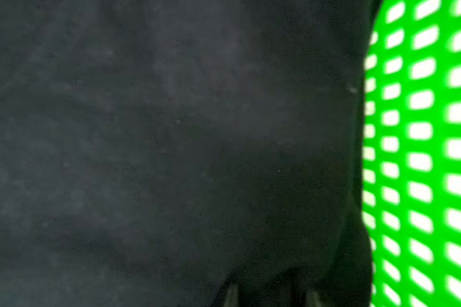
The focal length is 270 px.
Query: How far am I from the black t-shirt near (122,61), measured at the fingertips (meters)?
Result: about 0.088 m
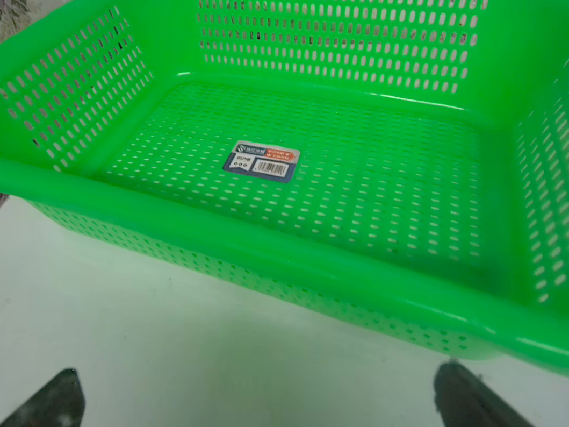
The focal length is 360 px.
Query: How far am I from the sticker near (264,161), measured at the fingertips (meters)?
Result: about 0.201 m
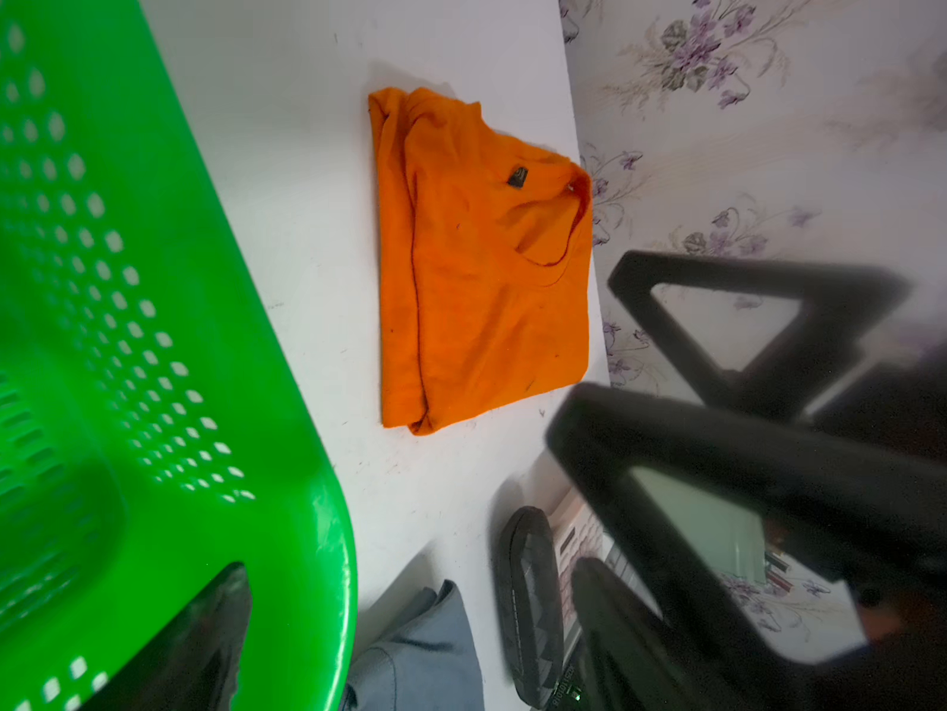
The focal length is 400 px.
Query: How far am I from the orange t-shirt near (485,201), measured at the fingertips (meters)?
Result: about 0.259 m
